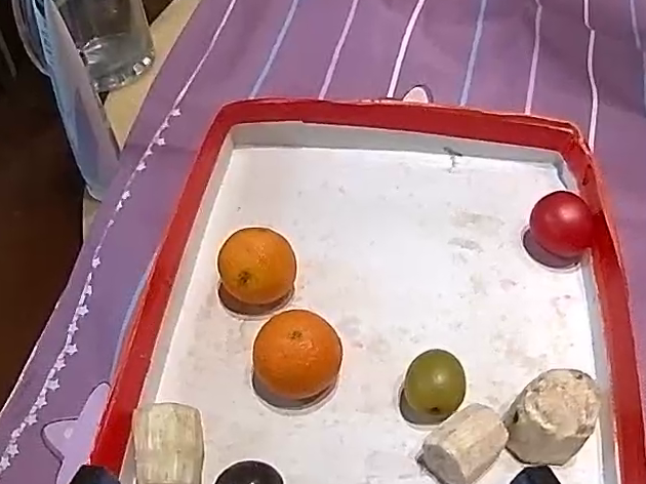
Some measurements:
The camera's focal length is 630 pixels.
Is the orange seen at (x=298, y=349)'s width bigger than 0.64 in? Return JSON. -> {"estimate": true}
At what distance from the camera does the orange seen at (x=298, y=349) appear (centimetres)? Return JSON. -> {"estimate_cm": 24.2}
